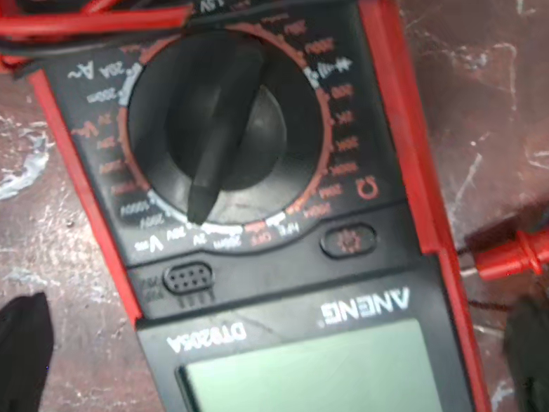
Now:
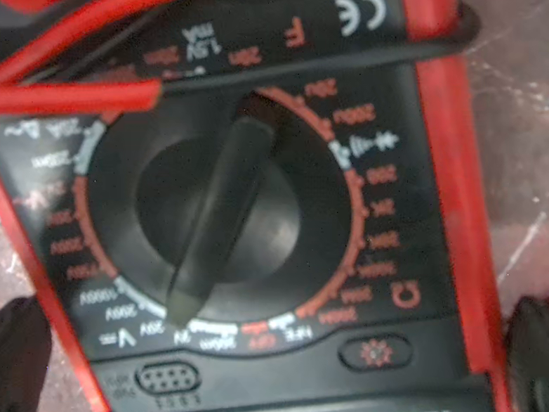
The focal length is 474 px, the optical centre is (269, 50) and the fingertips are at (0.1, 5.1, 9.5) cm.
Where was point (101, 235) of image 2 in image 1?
[137, 155]
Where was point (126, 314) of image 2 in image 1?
[156, 222]
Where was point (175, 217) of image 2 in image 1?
[192, 135]
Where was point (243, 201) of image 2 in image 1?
[241, 117]
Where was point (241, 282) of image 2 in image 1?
[243, 187]
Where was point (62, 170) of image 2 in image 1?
[110, 104]
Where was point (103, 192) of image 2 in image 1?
[139, 120]
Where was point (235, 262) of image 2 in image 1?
[238, 170]
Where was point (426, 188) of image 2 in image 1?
[374, 99]
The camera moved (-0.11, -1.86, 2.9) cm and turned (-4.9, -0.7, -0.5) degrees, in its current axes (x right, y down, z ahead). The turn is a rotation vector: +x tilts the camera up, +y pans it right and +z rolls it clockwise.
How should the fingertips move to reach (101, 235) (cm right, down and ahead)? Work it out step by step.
Match in image 1: (137, 155)
Lens distortion: small
Corrected for the turn = (137, 155) rotated by (4.9, 0.7, 0.5) degrees = (144, 112)
Disparity in y = 112 - 235 = -123 px
Pixels from centre = 112 - 50 = 62 px
Depth = (focal length * move down - pixels from centre * move ahead) / disparity = (474 * (-1.86) - 62 * 2.9) / (-123) = (-881.64 - 179.8) / (-123) = -1061.44 / (-123) = 8.6 cm
Right of the camera ~ -3.1 cm
Down from the camera ~ 3.1 cm
From the fingertips = (right, down, depth) - fingertips = (-3.1, 3.1, 8.6) - (0.1, 5.1, 9.5) = (-3.2, -2.0, -0.9) cm
If I closed now, would that point be between the fingertips? no
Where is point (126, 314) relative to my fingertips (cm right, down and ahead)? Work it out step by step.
Match in image 1: (156, 222)
Lens distortion: small
Corrected for the turn = (156, 222) rotated by (4.9, 0.7, 0.5) degrees = (164, 176)
Disparity in y = 176 - 314 = -138 px
Pixels from centre = 176 - 50 = 126 px
Depth = (focal length * move down - pixels from centre * move ahead) / disparity = (474 * (-1.86) - 126 * 2.9) / (-138) = (-881.64 - 365.4) / (-138) = -1247.04 / (-138) = 9.0 cm
Right of the camera ~ -2.7 cm
Down from the camera ~ 4.7 cm
From the fingertips = (right, down, depth) - fingertips = (-2.7, 4.7, 9.0) - (0.1, 5.1, 9.5) = (-2.8, -0.4, -0.5) cm
If I closed now, would that point be between the fingertips? maybe
